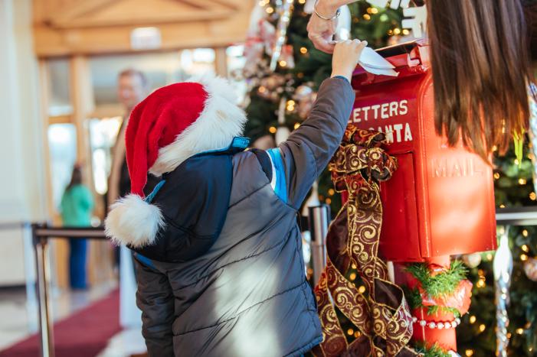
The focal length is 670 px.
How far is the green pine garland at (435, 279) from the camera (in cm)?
205.3
